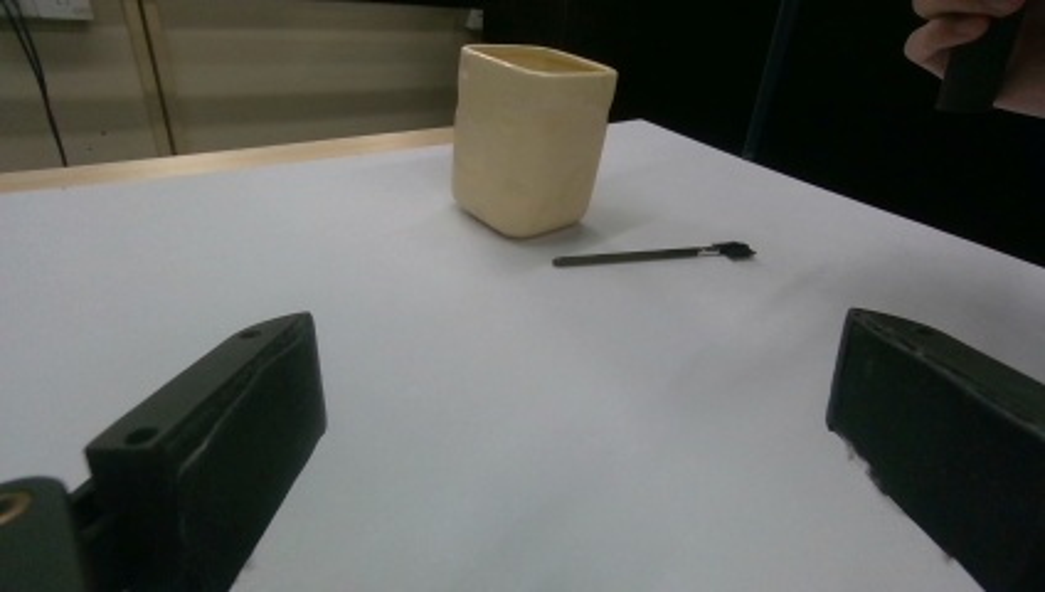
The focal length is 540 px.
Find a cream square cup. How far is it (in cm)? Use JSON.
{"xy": [536, 92], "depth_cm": 30.8}
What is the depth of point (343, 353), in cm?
24.8
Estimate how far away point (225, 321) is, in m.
0.255
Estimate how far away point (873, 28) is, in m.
0.802
